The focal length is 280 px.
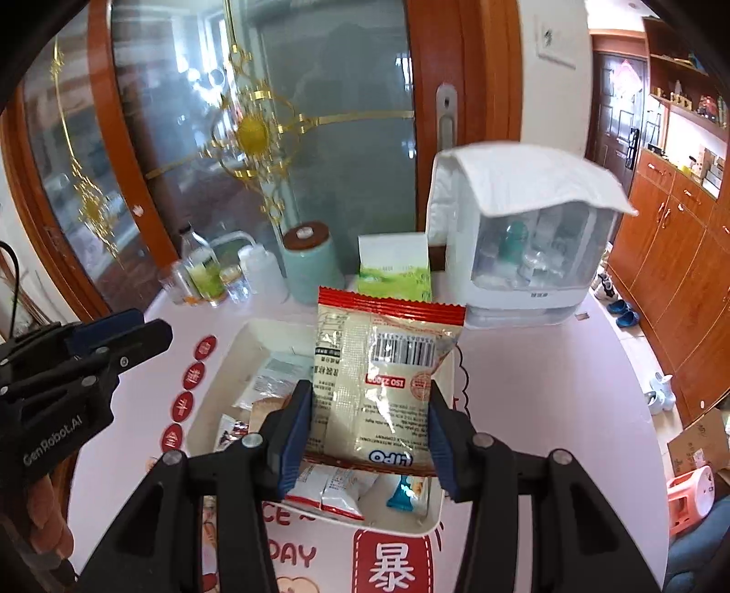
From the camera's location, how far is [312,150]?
0.438 m

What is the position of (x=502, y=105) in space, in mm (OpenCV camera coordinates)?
(224, -343, 320)

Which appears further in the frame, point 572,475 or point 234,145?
point 234,145

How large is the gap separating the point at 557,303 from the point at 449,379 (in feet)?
0.784

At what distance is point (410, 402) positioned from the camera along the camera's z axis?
0.098 metres

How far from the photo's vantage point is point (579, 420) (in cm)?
31.4

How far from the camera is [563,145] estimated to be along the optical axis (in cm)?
35.0

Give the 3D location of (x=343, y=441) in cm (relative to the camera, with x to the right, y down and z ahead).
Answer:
(-0.9, 4.9, 9.9)

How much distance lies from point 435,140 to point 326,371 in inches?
18.05

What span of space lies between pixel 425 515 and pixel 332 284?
1.365ft

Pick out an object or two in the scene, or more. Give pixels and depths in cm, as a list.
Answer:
- tray [433, 520]: 20.6 cm

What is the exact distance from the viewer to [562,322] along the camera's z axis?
0.444 m

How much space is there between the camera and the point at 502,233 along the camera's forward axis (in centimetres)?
33.5

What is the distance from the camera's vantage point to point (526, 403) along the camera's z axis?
1.162 ft

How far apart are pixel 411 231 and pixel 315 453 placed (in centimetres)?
53.0

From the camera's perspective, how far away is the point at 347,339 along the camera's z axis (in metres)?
0.110

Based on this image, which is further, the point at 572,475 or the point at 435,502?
the point at 435,502

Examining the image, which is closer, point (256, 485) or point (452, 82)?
point (256, 485)
